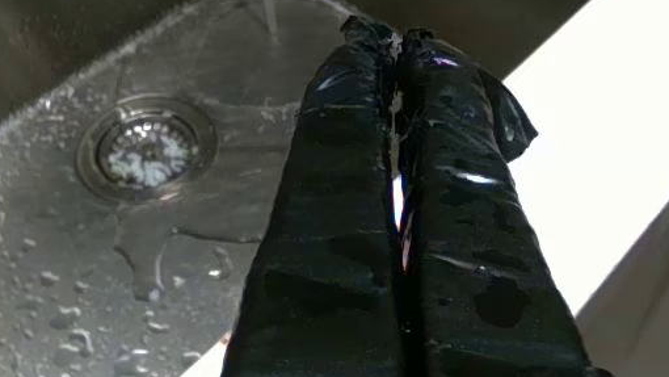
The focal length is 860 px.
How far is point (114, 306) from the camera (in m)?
0.60
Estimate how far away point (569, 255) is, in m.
0.36
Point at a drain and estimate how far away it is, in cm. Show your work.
Position in the image: (148, 142)
Edges: (78, 149), (214, 149)
Size in the image = 214 - 78 = 136 px
Real size ~ 11.1 cm
Depth = focal length * real size / size in the image = 860 * 11.1 / 136 = 70.2 cm
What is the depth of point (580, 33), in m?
0.45
